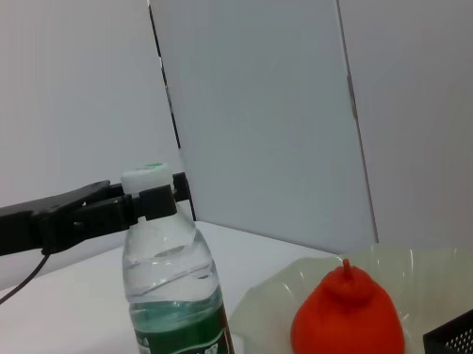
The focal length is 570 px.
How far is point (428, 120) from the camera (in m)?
0.537
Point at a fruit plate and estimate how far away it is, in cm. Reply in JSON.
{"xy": [432, 284], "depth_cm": 48.6}
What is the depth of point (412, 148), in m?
0.560
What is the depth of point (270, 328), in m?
0.455
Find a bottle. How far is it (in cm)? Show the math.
Location: (170, 273)
Edges: (123, 276), (211, 256)
Span in the image = sqrt((211 - 123)^2 + (276 - 256)^2) = 90 px
True span: about 5.9 cm
Distance = focal length * true span / span in the image = 570 * 5.9 / 90 = 37.4 cm
